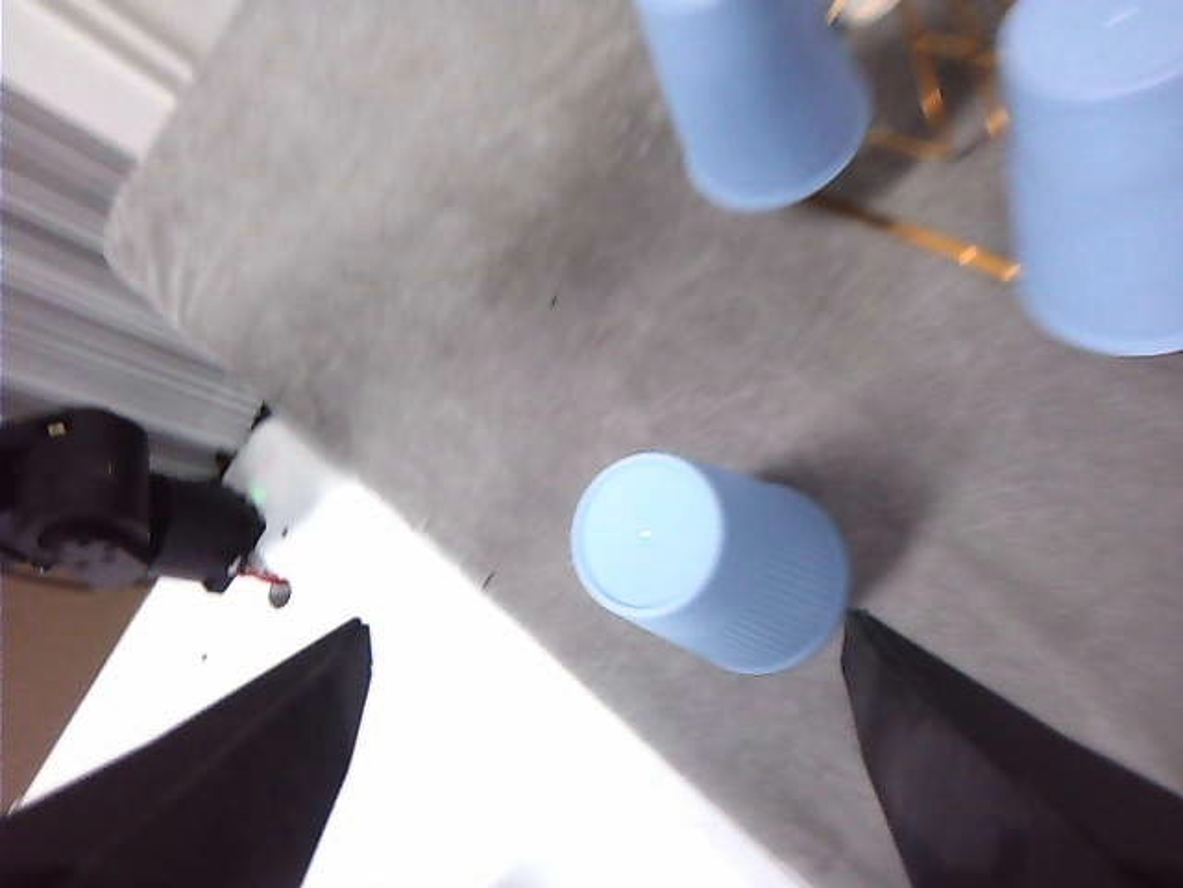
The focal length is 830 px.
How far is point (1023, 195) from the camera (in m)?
0.25
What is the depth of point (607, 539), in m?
0.28
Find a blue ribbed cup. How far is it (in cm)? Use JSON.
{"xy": [725, 563], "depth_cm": 26.7}
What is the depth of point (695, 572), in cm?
26.4
